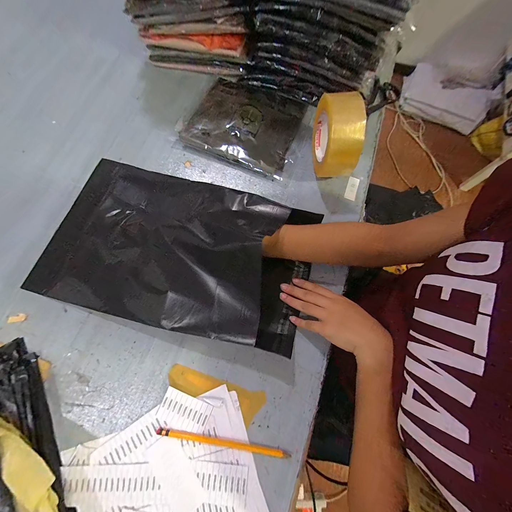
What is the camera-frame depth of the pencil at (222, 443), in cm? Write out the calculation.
Edges: (156, 430), (289, 455)
True span across the line of sight ≈ 18.8 cm
Span in the image = √((289 − 156)² + (455 − 430)²) = 135 px
Focal length ≈ 230 px
Depth = focal length × true span / span in the image = 230 × 18.8 / 135 = 32.0 cm
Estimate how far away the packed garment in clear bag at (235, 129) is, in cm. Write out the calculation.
Edges: (179, 123), (285, 164)
True span across the line of sight ≈ 24.0 cm
Span in the image = √((285 − 179)² + (164 − 123)²) = 114 px
Depth = focal length × true span / span in the image = 230 × 24.0 / 114 = 48.4 cm
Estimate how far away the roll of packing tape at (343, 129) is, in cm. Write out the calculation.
Edges: (338, 92), (338, 177)
True span across the line of sight ≈ 14.6 cm
Span in the image = 177 − 92 = 85 px
Depth = focal length × true span / span in the image = 230 × 14.6 / 85 = 39.5 cm
